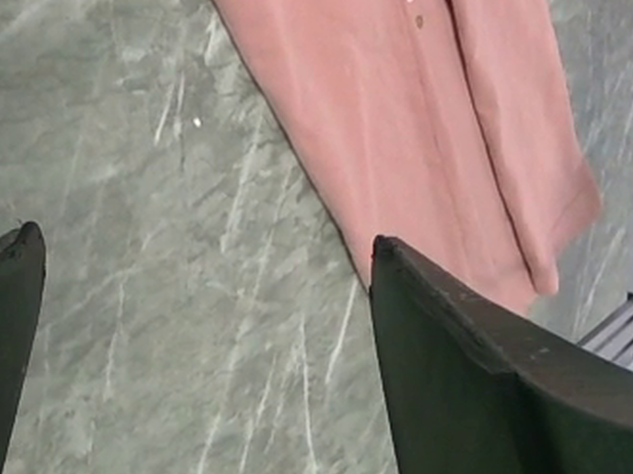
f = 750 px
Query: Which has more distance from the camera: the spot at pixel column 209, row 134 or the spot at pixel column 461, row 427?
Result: the spot at pixel column 209, row 134
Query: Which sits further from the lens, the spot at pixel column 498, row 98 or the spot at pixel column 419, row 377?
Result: the spot at pixel column 498, row 98
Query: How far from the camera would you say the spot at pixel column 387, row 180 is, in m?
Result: 0.419m
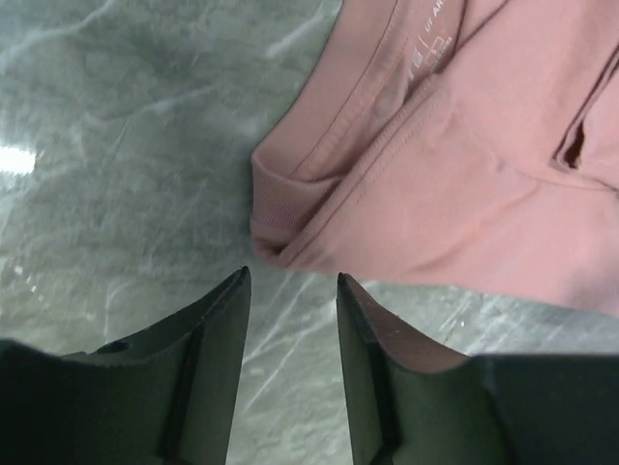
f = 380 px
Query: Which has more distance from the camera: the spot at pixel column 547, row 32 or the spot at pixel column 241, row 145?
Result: the spot at pixel column 547, row 32
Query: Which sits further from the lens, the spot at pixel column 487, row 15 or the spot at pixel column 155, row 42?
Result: the spot at pixel column 487, row 15
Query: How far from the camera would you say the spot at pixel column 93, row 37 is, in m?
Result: 0.110m
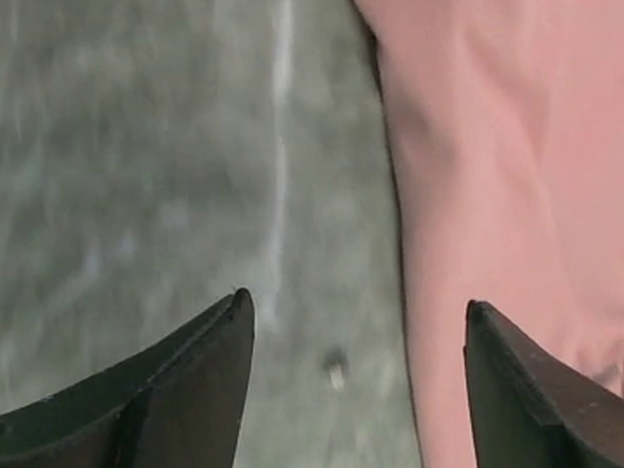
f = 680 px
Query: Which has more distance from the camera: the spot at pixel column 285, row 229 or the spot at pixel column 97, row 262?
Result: the spot at pixel column 285, row 229
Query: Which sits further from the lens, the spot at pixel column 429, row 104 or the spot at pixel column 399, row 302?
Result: the spot at pixel column 399, row 302
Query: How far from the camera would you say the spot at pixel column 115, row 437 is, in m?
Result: 0.079m
